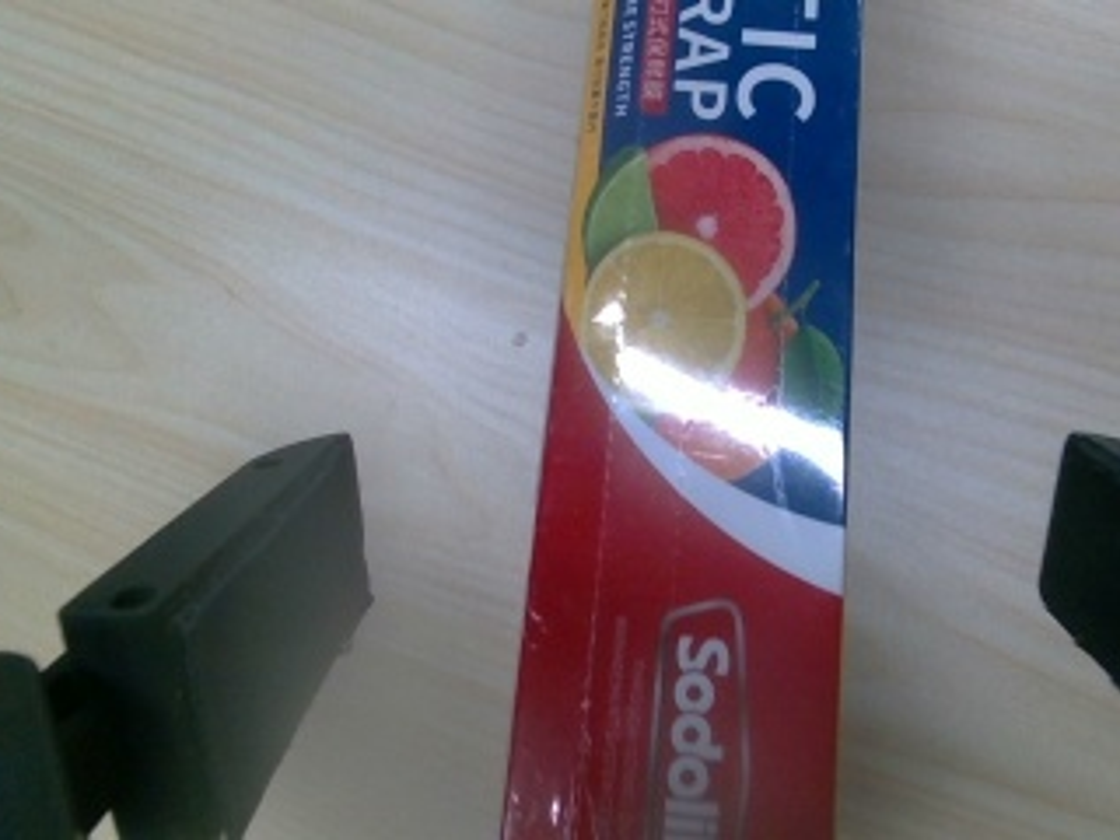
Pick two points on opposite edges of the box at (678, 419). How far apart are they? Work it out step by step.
Physical size ~ 4.8 cm
Opposite edges: (550, 414), (843, 426)
Apparent size = sqrt((843 - 550)**2 + (426 - 414)**2) = 293 px
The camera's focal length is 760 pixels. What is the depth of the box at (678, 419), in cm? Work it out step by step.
Depth = focal length * physical size / apparent size = 760 * 4.8 / 293 = 12.5 cm
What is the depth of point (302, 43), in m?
0.207
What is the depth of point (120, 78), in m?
0.211
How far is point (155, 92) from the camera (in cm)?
21.0
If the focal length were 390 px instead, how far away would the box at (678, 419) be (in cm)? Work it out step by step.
Depth = focal length * physical size / apparent size = 390 * 4.8 / 293 = 6.4 cm
